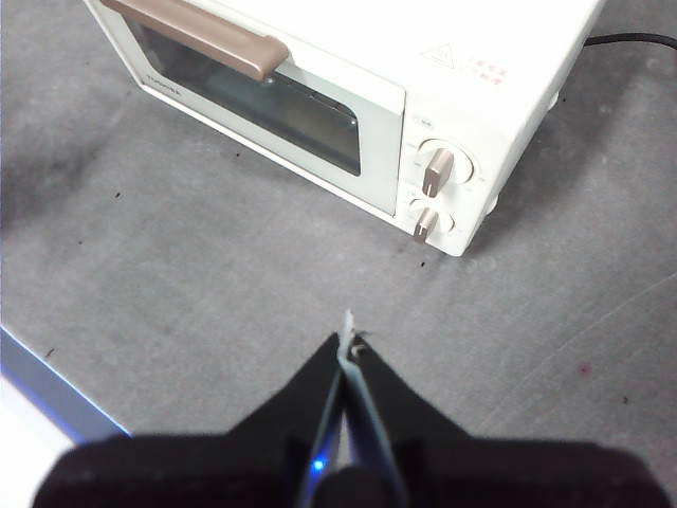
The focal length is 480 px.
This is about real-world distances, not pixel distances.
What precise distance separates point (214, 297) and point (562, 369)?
30.2 cm

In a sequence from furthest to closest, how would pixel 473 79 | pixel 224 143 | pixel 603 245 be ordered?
pixel 224 143 > pixel 603 245 > pixel 473 79

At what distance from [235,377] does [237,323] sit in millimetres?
46

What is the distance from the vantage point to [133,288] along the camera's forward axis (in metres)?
0.432

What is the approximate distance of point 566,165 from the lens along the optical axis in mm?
464

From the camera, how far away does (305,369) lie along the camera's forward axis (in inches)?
4.10

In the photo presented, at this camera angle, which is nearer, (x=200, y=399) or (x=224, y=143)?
(x=200, y=399)

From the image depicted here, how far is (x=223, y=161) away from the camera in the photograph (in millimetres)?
479

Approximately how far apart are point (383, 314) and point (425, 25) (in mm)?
236

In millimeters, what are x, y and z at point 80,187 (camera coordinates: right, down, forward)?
(-263, -64, 473)

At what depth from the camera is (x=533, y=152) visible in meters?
0.469

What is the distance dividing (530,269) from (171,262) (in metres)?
0.325

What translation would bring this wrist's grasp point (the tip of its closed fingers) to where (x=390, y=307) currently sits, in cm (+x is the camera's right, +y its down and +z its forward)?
(3.9, 2.2, 28.4)

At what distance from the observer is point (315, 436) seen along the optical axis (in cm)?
8.0

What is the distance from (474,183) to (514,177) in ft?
0.606

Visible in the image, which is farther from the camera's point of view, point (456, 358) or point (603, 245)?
point (603, 245)

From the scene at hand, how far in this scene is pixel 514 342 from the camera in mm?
402

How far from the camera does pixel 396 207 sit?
15.40 inches

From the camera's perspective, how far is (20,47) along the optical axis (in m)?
0.546

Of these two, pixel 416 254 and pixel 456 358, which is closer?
pixel 456 358

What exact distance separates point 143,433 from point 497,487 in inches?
15.63

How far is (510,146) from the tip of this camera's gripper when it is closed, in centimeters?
17.3

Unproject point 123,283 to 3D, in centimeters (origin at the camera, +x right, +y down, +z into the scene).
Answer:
(-20.3, 2.8, 43.4)

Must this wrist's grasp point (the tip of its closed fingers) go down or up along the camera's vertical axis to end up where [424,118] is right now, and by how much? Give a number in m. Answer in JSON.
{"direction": "up", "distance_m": 0.104}

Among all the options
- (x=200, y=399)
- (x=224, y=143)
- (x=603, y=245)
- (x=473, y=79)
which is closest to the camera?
(x=473, y=79)

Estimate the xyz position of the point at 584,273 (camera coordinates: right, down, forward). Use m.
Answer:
(0.209, 0.019, 0.423)

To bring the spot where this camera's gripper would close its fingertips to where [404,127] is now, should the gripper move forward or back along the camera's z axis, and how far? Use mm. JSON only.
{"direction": "forward", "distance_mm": 160}
